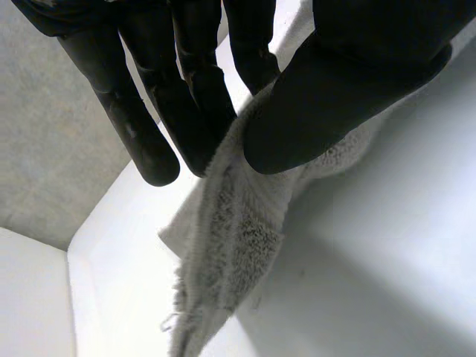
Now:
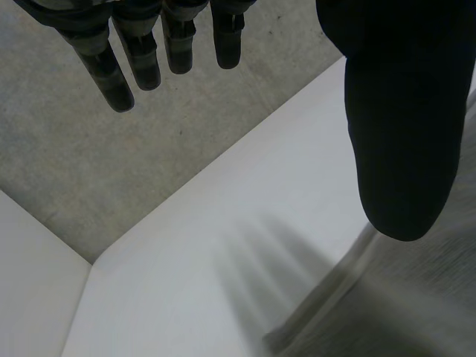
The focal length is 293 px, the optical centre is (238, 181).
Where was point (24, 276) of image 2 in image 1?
[11, 275]
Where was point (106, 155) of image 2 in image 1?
[48, 146]
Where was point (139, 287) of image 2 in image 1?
[125, 253]
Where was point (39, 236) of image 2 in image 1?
[5, 238]
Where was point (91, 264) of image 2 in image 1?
[64, 251]
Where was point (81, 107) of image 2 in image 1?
[4, 103]
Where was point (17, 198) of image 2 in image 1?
out of view
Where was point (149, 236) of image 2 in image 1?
[117, 211]
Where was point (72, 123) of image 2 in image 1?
[0, 122]
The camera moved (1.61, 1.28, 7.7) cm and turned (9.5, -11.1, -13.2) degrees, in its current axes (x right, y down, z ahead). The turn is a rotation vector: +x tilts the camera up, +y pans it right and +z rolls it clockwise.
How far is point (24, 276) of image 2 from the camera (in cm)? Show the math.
Same point in image 1: (11, 275)
Lens distortion: small
Without the rotation = (11, 275) rotated by (-9.5, 11.1, 13.2) degrees = (63, 270)
Shift in x = 63 − 24 = 39 px
Pixels from centre = 63 − 238 = -175 px
Depth = (focal length × move right − pixels from centre × move ahead) ÷ shift = (293 × 1.61 − (-175) × 7.7) ÷ 39 = (471.73 − (-1347.5)) ÷ 39 = 1819.23 ÷ 39 = 46.6 cm
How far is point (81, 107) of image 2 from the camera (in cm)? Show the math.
Same point in image 1: (4, 103)
Lens distortion: small
Without the rotation = (4, 103) rotated by (-9.5, 11.1, 13.2) degrees = (106, 121)
Shift in x = 106 − 81 = 25 px
Pixels from centre = 106 − 238 = -132 px
Depth = (focal length × move right − pixels from centre × move ahead) ÷ shift = (293 × 1.61 − (-132) × 7.7) ÷ 25 = (471.73 − (-1016.4)) ÷ 25 = 1488.13 ÷ 25 = 59.5 cm
